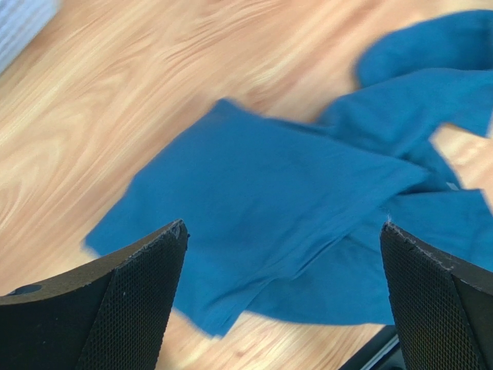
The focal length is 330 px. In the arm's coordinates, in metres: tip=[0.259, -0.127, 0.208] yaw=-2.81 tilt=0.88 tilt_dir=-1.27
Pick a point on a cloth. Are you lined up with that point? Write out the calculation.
Cloth: at (276, 193)
Going straight down, the gripper lands at: (276, 208)
Error right in the image ≈ 0.000 m
Error up in the image ≈ 0.015 m
Image right, in the arm's axes = (cos(yaw), sin(yaw)) = (cos(-2.81), sin(-2.81)) = (-0.946, -0.326)
Image up, in the arm's axes = (-sin(yaw), cos(yaw)) = (0.326, -0.946)
Move = error right · image right + error up · image up = 0.000 · (-0.946, -0.326) + 0.015 · (0.326, -0.946) = (0.005, -0.014) m
Target = tip + move = (0.259, -0.127) + (0.005, -0.014) = (0.264, -0.141) m
Length of the move = √(0.005² + (-0.014)²) = 0.015 m
Lined up (within 0.02 m)? 0.015 < 0.02, so yes
